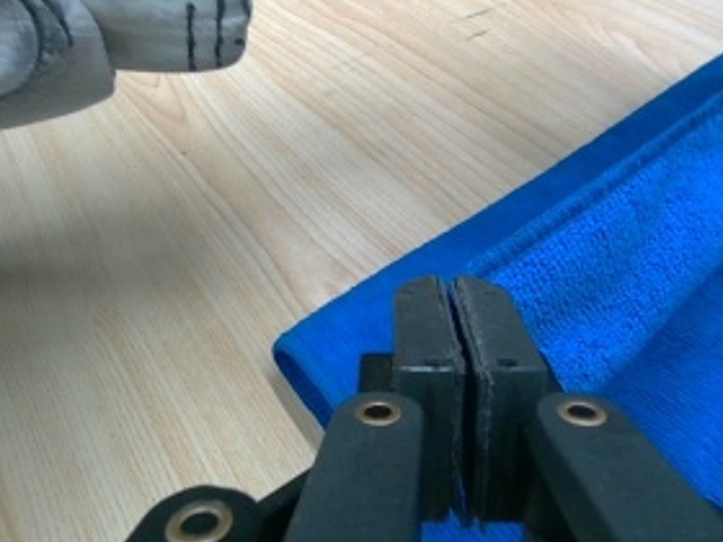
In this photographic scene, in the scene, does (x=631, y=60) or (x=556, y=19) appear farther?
(x=556, y=19)

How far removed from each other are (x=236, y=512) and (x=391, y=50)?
12.15 inches

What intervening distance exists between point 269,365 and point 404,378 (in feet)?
0.406

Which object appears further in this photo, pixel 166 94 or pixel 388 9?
pixel 388 9

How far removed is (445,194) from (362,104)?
0.265 ft

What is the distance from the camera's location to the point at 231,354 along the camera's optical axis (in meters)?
0.198

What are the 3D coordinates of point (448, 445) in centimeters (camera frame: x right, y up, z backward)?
(1.2, -2.5, -7.8)

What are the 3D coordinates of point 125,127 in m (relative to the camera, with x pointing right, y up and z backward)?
(-0.120, 0.073, -0.294)

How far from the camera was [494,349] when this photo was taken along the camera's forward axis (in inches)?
3.17

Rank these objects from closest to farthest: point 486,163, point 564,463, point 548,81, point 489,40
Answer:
point 564,463 < point 486,163 < point 548,81 < point 489,40

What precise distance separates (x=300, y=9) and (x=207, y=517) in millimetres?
366

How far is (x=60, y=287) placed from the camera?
0.742 ft

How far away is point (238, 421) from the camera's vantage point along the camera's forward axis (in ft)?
0.592

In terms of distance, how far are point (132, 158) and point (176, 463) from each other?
0.162 meters

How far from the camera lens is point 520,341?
0.083m

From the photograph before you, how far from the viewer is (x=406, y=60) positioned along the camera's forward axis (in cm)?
31.6

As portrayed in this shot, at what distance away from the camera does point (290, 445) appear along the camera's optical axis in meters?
0.173

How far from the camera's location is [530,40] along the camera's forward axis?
0.322 metres

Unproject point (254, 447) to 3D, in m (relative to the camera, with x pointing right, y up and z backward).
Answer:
(-0.033, -0.055, -0.174)

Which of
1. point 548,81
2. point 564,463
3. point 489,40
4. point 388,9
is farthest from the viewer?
point 388,9

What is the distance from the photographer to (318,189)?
25.1 centimetres

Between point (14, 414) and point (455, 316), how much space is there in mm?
166

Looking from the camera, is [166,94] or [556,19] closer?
[166,94]
